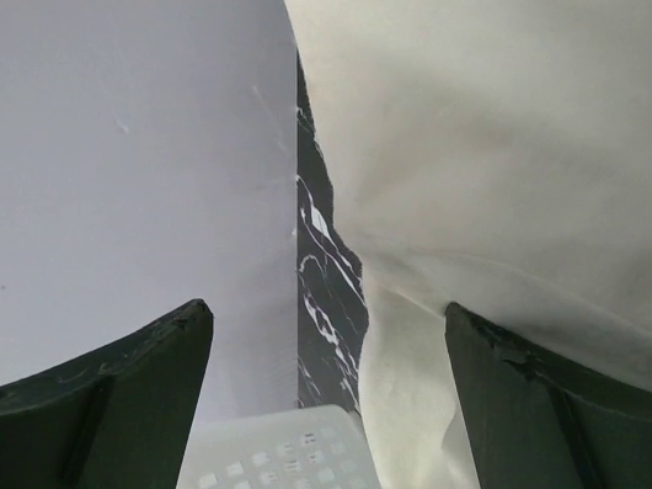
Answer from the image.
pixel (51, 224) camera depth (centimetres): 20.0
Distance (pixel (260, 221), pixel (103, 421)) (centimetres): 18.3
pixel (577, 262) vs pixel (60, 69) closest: pixel (577, 262)
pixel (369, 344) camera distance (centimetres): 16.8
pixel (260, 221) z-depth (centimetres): 26.0
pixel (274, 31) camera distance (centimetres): 19.6
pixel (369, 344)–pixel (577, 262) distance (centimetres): 8.3
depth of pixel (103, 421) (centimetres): 8.2
